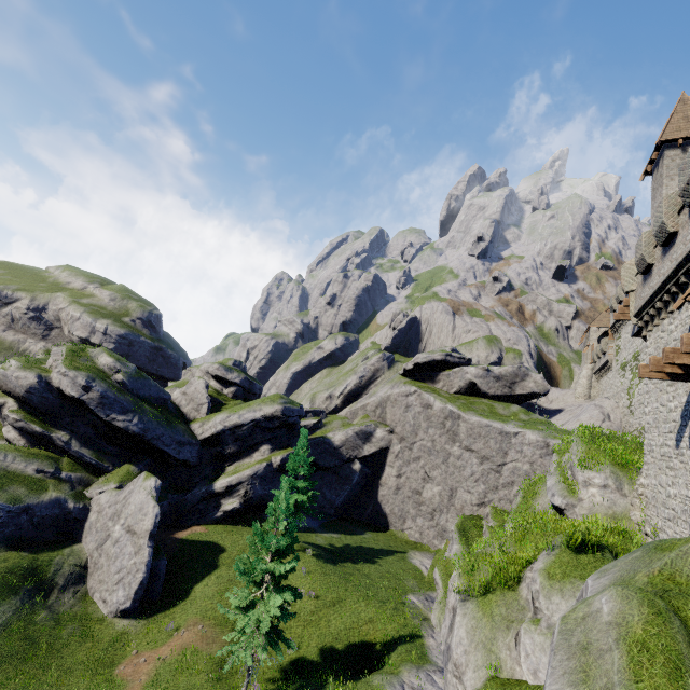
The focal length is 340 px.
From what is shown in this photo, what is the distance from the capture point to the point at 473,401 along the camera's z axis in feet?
143

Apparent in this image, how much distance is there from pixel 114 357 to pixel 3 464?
38.6 feet

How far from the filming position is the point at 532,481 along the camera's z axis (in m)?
31.9

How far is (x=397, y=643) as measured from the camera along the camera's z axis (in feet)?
71.1

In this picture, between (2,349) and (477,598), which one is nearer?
(477,598)

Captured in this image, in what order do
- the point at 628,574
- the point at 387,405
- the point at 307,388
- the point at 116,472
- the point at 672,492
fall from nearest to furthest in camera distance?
1. the point at 628,574
2. the point at 672,492
3. the point at 116,472
4. the point at 387,405
5. the point at 307,388

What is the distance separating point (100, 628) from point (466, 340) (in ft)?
205

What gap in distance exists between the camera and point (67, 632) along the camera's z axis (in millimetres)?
21797

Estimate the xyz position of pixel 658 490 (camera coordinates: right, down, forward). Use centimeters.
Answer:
(1420, 657, 1564)

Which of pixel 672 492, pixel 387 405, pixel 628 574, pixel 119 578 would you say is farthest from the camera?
pixel 387 405

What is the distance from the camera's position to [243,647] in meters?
17.4

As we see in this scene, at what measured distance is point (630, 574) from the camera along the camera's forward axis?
648cm

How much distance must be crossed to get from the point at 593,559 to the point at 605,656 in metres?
12.6

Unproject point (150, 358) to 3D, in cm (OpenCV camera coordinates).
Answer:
(-3183, 220, 5644)

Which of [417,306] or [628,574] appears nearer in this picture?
[628,574]

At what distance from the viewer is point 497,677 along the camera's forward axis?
478 inches

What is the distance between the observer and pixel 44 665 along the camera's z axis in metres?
19.5

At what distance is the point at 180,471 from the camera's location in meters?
37.0

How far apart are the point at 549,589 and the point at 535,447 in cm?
2266

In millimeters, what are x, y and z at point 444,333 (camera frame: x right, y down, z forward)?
(20523, -2330, 71000)

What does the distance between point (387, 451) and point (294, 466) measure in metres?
17.2

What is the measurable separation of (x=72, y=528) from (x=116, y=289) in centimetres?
4643

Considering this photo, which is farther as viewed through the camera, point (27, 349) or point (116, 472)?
point (27, 349)
